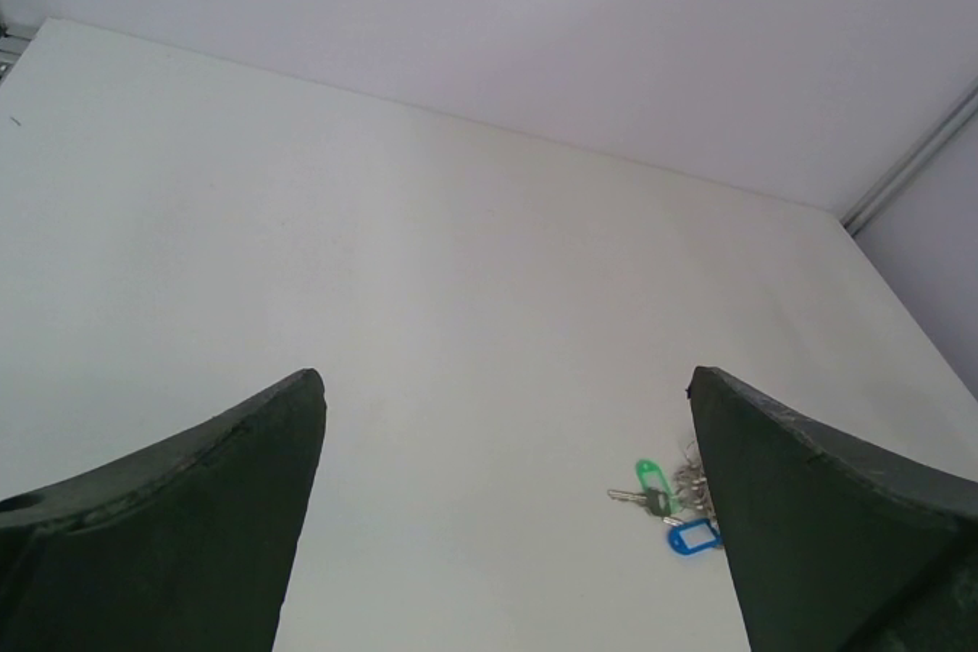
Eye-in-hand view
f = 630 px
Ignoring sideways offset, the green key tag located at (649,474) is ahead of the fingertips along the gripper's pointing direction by 13.7 cm.
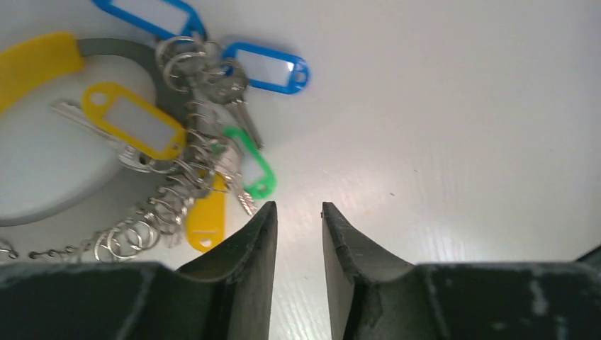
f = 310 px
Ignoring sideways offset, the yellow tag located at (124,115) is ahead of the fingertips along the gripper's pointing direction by 3.3 cm.
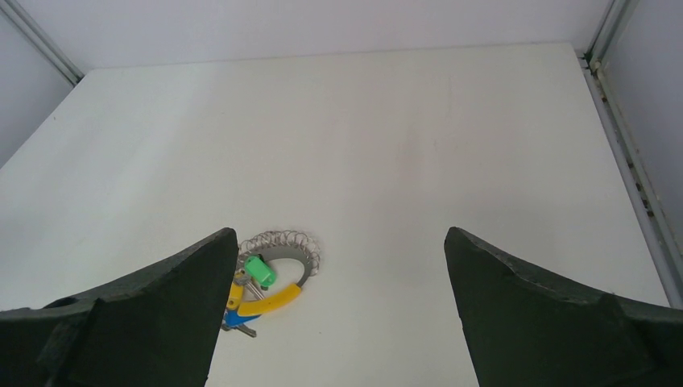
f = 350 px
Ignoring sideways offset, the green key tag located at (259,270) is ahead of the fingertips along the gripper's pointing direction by 12.8 cm.
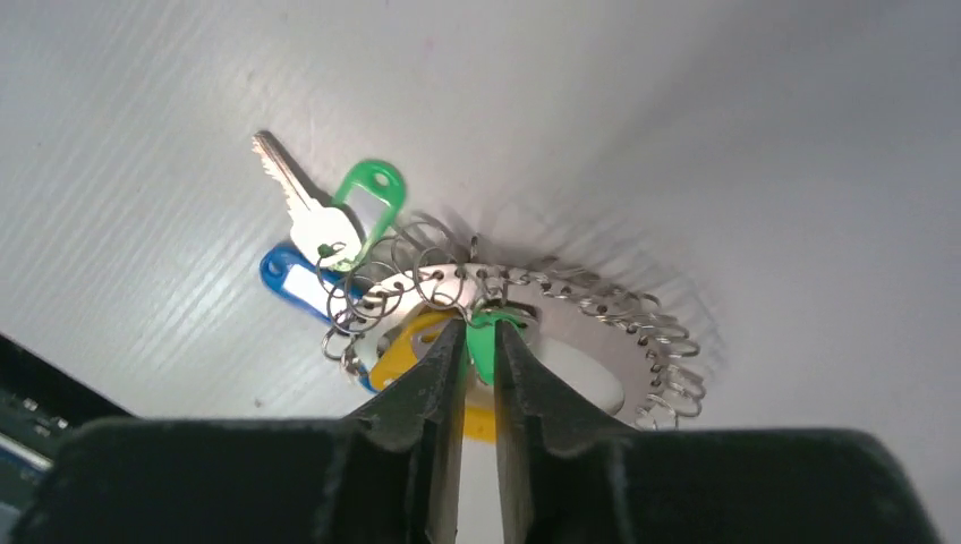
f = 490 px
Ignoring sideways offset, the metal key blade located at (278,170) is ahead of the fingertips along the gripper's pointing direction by 6.0 cm.
